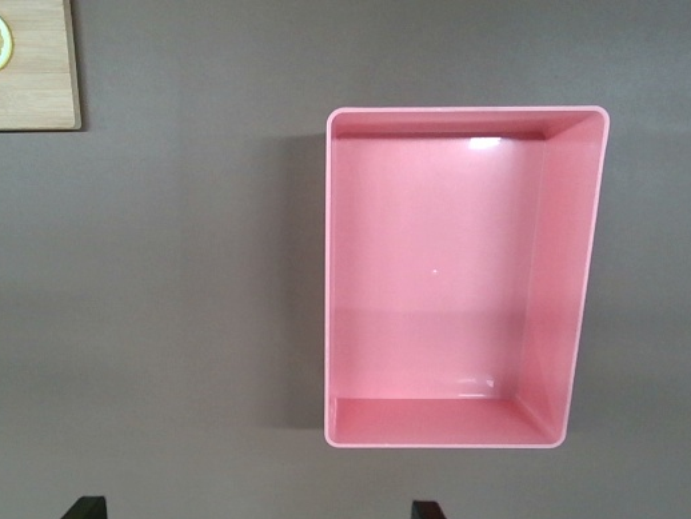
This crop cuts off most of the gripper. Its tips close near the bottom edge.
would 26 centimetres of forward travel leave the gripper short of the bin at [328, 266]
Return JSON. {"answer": true}
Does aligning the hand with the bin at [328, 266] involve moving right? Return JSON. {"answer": true}
